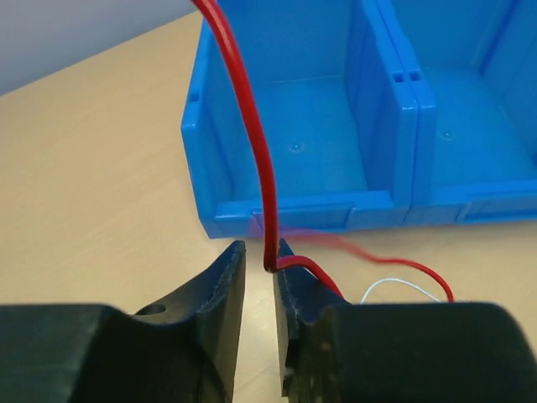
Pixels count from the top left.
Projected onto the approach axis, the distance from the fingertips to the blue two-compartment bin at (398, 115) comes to 96 mm.
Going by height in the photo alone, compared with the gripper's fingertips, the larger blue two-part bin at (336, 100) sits higher.
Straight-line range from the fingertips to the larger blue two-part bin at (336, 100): 271 mm.
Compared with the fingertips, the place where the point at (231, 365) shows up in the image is lower.
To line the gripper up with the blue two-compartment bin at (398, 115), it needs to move 87 mm right.
